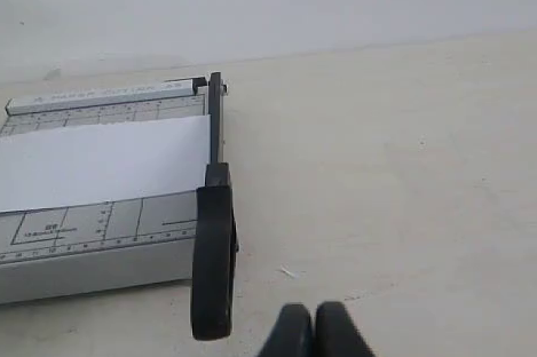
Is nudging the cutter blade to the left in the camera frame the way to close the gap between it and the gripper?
no
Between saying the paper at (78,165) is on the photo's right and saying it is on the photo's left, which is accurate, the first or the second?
the second
